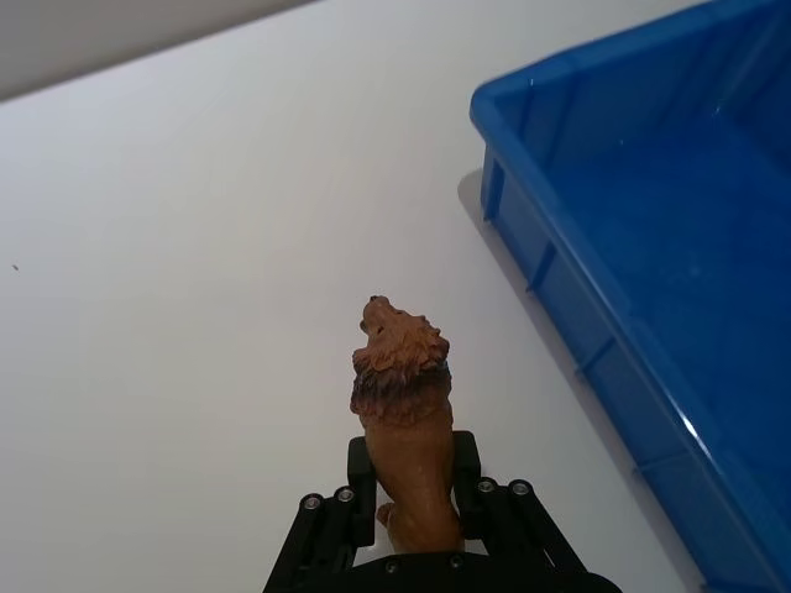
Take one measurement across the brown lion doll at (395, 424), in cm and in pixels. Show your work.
Physical size ~ 2.8 cm
Endpoints: (364, 427), (451, 420)
Apparent size = sqrt((451 - 364)**2 + (427 - 420)**2) = 87 px
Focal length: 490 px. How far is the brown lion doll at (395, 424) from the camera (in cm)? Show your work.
Distance from the camera = focal length * physical size / apparent size = 490 * 2.8 / 87 = 15.8 cm
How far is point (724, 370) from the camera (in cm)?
22.2
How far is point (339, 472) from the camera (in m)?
0.21
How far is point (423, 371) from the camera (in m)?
0.15
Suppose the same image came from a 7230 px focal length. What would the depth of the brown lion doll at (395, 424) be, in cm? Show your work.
Distance from the camera = focal length * physical size / apparent size = 7230 * 2.8 / 87 = 232.7 cm
